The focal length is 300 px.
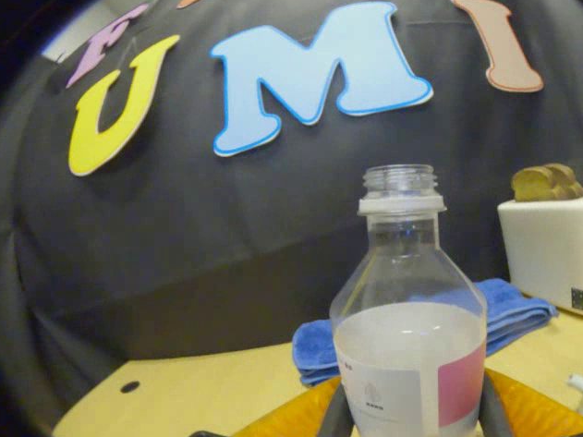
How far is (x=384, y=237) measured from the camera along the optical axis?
9.3cm

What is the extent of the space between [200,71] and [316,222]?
40.8 cm

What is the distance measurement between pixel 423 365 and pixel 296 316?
395mm

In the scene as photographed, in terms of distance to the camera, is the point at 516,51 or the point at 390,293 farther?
the point at 516,51

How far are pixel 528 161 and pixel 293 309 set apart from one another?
17.79 inches

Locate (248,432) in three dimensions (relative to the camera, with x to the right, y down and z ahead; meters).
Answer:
(-0.024, 0.079, 0.077)

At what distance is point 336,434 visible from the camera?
77 mm

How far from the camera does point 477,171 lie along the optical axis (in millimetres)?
364

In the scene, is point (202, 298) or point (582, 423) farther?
point (202, 298)

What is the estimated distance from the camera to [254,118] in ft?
1.501

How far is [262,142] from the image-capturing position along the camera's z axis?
45.3 centimetres

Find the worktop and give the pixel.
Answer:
(184, 387)

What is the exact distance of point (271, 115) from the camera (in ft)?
1.471

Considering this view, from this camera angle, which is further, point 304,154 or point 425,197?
point 304,154

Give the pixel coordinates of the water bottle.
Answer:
[410,340]

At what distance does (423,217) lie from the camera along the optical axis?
0.290ft

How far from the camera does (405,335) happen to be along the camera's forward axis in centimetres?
7.4

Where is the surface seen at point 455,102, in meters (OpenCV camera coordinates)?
(0.233, -0.215, 0.374)

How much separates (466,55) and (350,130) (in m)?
0.252
